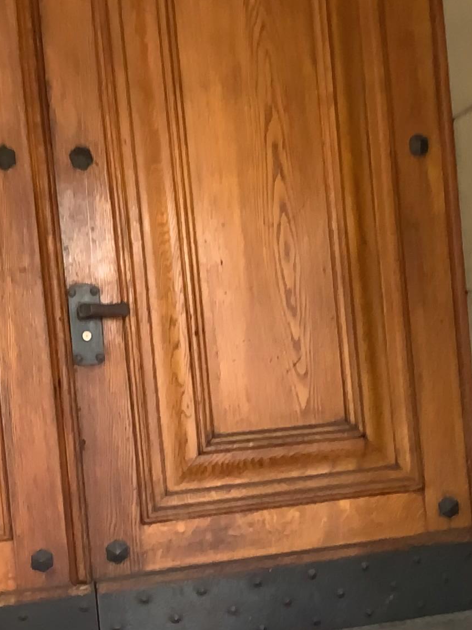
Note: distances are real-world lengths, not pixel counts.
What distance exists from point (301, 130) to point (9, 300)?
3.16 feet

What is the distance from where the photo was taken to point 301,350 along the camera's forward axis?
2571 millimetres

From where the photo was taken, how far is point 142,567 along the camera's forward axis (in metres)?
2.44

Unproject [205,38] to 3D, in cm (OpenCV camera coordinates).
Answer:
(-9, -78, 259)

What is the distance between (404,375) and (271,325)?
43 cm

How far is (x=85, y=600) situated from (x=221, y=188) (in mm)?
1216

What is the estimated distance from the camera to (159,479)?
247 centimetres

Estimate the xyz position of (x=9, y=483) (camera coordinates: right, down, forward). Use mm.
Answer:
(-613, 457, 2388)

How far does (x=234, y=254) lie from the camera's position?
2.56 metres

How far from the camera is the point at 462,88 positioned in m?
2.60

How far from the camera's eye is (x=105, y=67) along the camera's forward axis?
253cm

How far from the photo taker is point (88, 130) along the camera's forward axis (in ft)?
8.23

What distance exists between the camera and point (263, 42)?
8.61 feet

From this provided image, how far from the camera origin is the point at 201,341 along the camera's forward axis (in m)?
2.53

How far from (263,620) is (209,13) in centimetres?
174

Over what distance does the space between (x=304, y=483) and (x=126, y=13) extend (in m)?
1.42

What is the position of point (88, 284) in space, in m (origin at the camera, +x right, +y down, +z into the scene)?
(-0.41, -0.08, 2.47)
